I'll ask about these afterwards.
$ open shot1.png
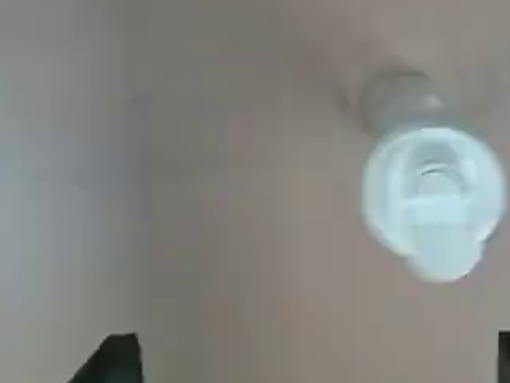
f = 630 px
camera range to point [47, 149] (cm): 53.3
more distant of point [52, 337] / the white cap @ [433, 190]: point [52, 337]
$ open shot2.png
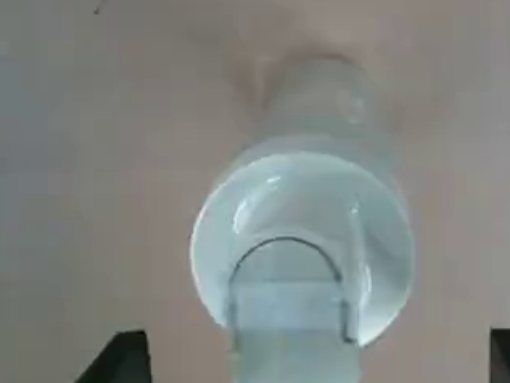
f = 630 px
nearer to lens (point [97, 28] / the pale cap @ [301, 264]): pale cap @ [301, 264]
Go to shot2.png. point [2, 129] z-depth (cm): 40.9
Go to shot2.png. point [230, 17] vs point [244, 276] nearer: point [244, 276]
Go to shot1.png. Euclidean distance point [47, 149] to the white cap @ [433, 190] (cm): 38.1
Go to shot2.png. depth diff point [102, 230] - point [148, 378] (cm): 26.4
